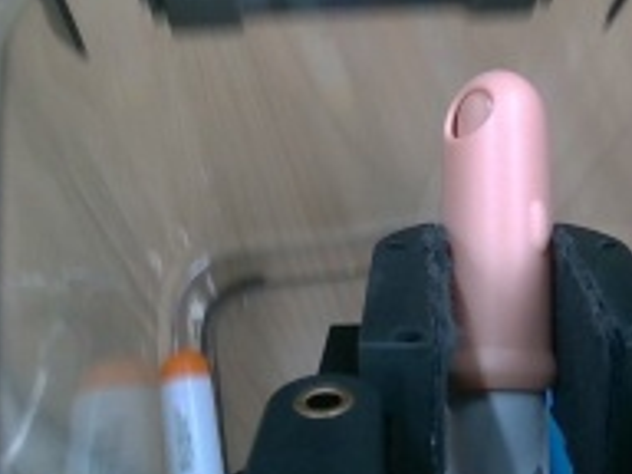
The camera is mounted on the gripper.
Next: the pink-capped marker seen at (498, 225) or the surface at (169, 383), which is closer to the camera? Answer in a sentence.
=> Measured from the camera, the closer of the pink-capped marker seen at (498, 225) and the surface at (169, 383) is the pink-capped marker seen at (498, 225).
Next: the surface at (548, 18) or the surface at (334, 209), which is closer to the camera? Answer in a sentence.
=> Measured from the camera, the closer of the surface at (548, 18) and the surface at (334, 209) is the surface at (548, 18).
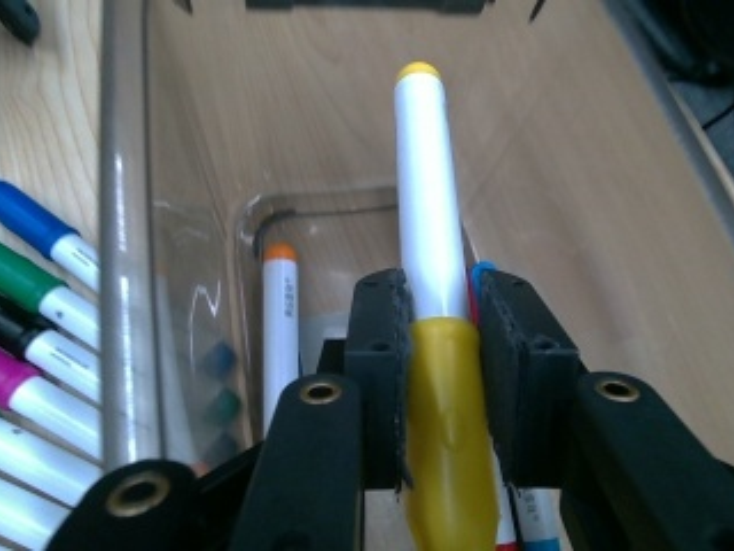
Next: the box wall seen at (125, 230) or the surface at (5, 421), which is closer to the camera? Answer in a sentence.
=> Measured from the camera, the closer of the box wall seen at (125, 230) and the surface at (5, 421) is the box wall seen at (125, 230).
Next: the surface at (473, 253) or the surface at (590, 154), which is closer to the camera? Answer in a sentence.
=> Measured from the camera, the closer of the surface at (473, 253) and the surface at (590, 154) is the surface at (590, 154).
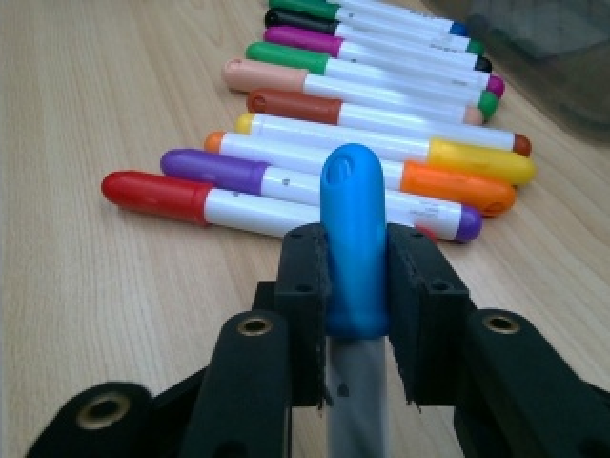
Next: the surface at (201, 271) or the blue marker seen at (351, 212), which is closer to the camera? Answer in a sentence.
=> Measured from the camera, the closer of the surface at (201, 271) and the blue marker seen at (351, 212) is the blue marker seen at (351, 212).
Next: the surface at (212, 281) or the surface at (488, 392), which is closer to the camera? Answer in a sentence.
=> Measured from the camera, the closer of the surface at (212, 281) and the surface at (488, 392) is the surface at (488, 392).
